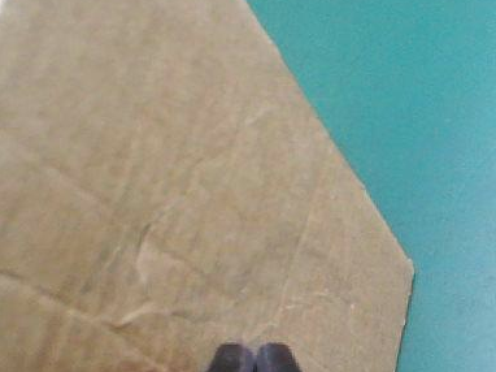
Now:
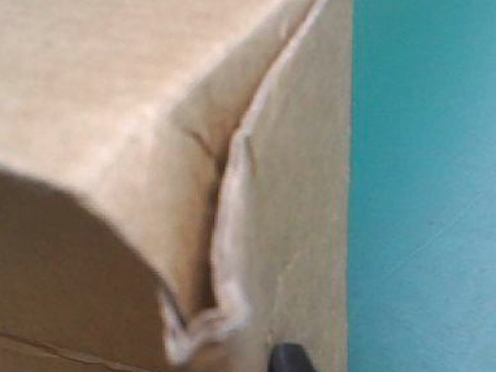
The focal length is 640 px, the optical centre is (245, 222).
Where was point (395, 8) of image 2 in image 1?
out of view
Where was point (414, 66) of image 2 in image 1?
out of view
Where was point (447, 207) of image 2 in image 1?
out of view
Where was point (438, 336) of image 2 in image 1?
out of view
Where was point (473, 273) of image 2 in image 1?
out of view
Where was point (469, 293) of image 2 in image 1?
out of view
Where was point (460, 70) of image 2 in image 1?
out of view
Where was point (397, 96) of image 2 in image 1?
out of view
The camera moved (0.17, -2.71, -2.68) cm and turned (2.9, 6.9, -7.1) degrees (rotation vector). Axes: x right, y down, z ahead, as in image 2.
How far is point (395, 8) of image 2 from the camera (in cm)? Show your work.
In image 1: out of view, so can't triangulate
Depth by eye ≈ 35.4 cm
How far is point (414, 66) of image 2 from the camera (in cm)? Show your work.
In image 1: out of view, so can't triangulate
Depth by eye ≈ 32.9 cm
